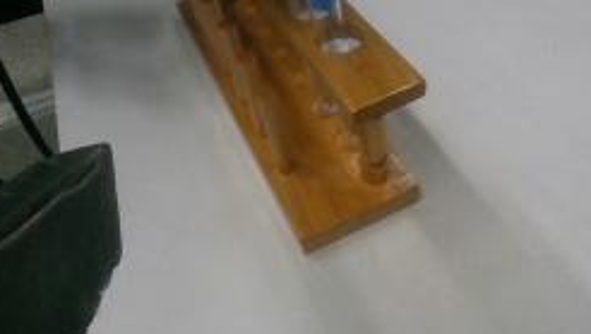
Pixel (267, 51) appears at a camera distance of 34.9 centimetres.
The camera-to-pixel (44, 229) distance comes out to 6.8 centimetres.
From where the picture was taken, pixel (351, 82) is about 21.8 centimetres away.
